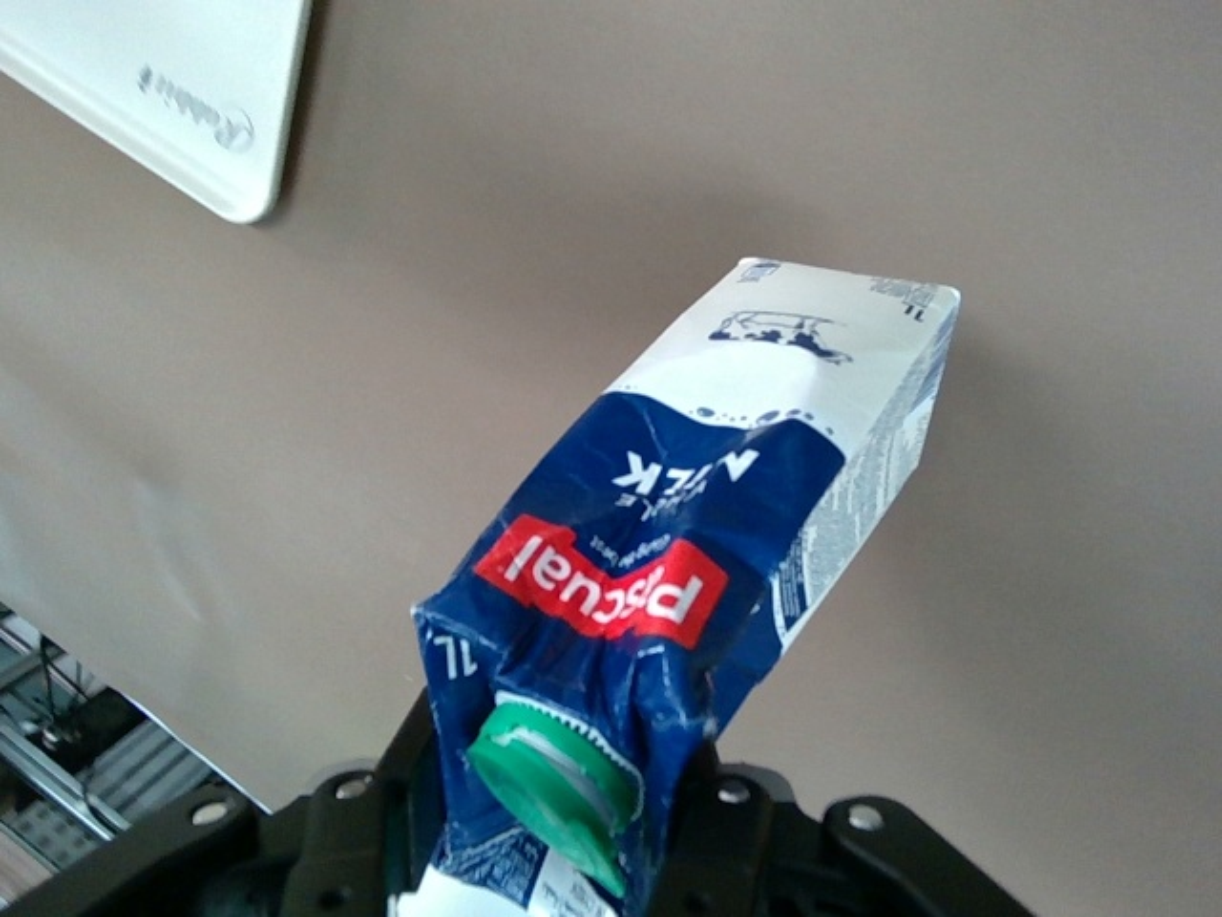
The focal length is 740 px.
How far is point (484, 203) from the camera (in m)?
0.393
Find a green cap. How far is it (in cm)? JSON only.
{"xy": [548, 774], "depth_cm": 11.8}
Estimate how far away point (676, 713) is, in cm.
11.5
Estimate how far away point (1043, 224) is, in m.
0.299
